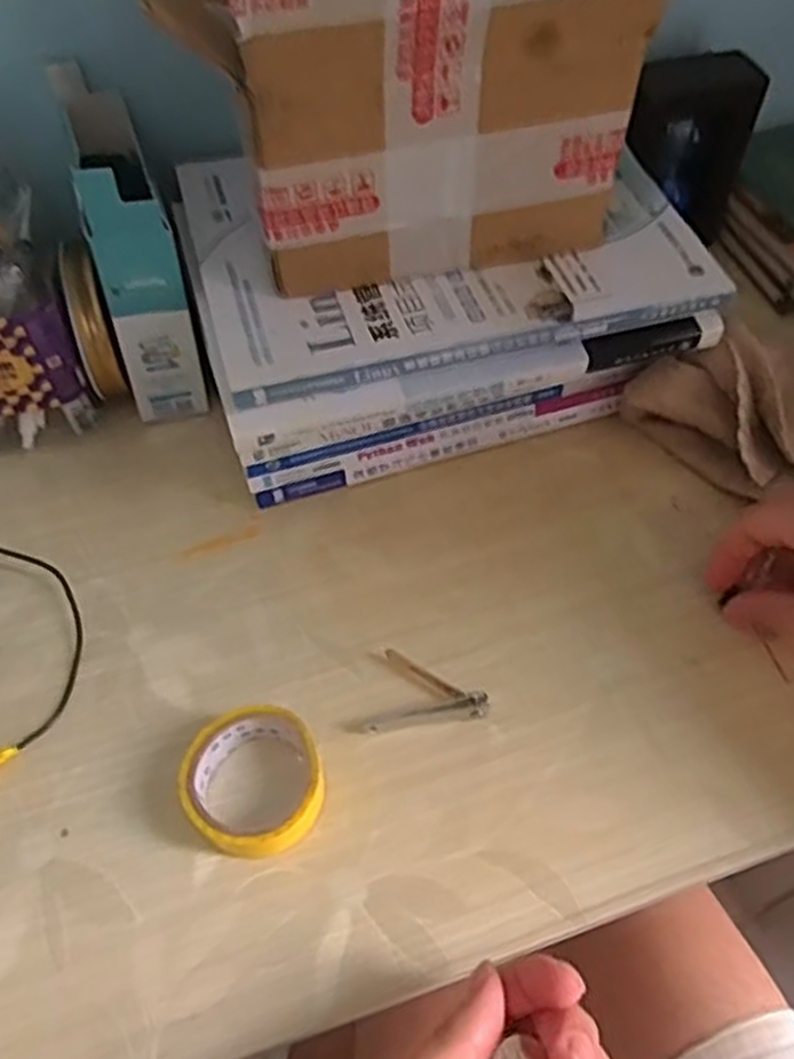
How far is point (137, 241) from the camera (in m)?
0.454
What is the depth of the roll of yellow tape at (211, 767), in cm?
37.2
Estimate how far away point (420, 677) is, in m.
0.396
